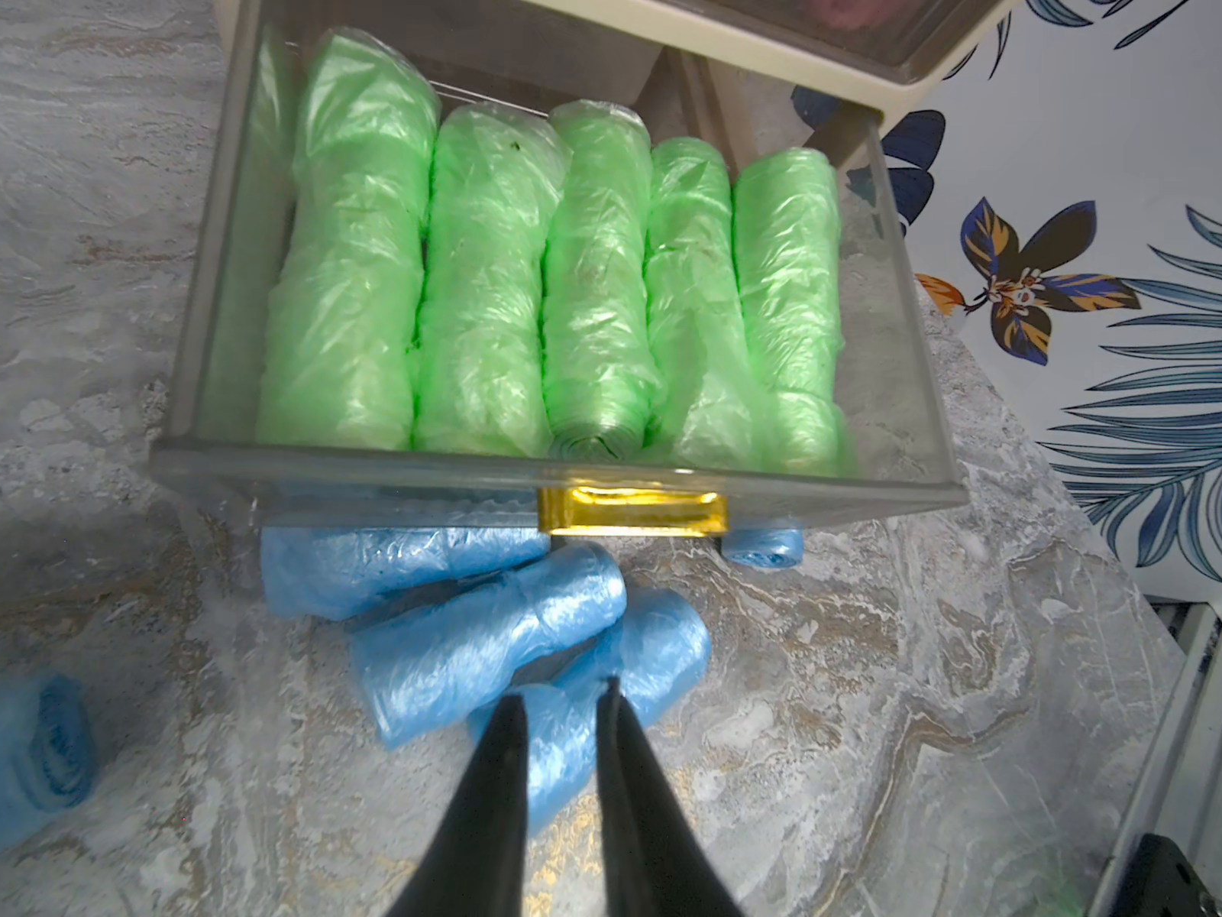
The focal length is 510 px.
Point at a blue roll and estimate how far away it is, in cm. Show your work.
Position in the image: (437, 660)
Edge pixels: (363, 694), (624, 586)
Size in pixels = sqrt((624 - 363)^2 + (694 - 586)^2) = 282 px
True size: about 10.0 cm
Depth = focal length * true size / size in pixels = 510 * 10.0 / 282 = 18.1 cm
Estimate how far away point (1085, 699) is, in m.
0.326
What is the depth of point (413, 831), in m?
0.187
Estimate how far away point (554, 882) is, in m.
0.197
